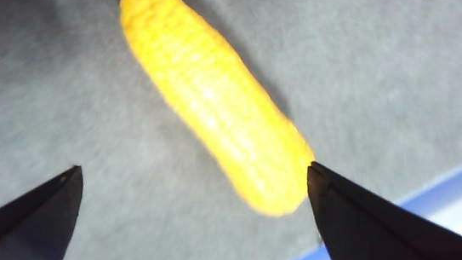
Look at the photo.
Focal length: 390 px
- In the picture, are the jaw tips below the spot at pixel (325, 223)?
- nope
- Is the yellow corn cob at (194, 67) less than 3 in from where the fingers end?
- yep
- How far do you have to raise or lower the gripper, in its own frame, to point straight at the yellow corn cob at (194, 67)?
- 1.0 in up
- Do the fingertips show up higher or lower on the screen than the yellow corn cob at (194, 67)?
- lower
